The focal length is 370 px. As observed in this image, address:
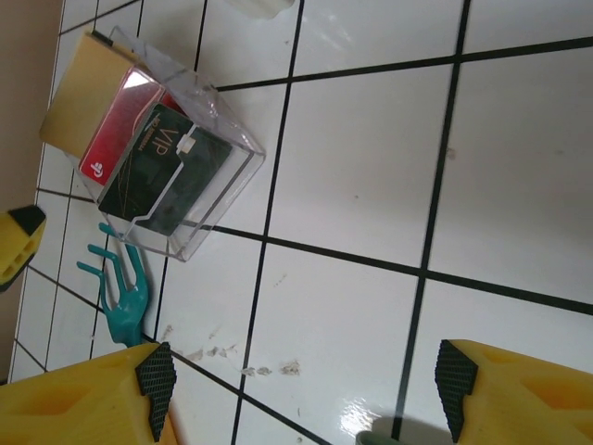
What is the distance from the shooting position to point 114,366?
76 mm

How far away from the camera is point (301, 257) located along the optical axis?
0.693 feet

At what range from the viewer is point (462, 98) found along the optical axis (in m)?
0.164

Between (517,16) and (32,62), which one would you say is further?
(32,62)

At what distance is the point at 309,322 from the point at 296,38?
17.2 cm

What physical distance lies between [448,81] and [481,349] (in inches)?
5.22

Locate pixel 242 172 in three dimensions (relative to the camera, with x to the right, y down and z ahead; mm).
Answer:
(-36, -36, 246)

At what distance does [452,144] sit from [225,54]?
181mm

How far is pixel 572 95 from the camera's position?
140 millimetres

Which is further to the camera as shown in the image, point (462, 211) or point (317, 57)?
point (317, 57)

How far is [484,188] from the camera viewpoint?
0.156m

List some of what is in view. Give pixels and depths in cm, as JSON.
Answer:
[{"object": "white tiles", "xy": [371, 413], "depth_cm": 17.9}]

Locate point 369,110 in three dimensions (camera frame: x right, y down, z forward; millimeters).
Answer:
(38, -61, 192)

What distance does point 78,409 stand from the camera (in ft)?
0.205

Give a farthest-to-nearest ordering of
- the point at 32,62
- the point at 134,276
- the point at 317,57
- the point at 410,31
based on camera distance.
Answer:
1. the point at 32,62
2. the point at 134,276
3. the point at 317,57
4. the point at 410,31

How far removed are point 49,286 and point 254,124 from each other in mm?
346

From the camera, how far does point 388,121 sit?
0.608 ft

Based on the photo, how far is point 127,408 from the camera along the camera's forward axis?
72 mm
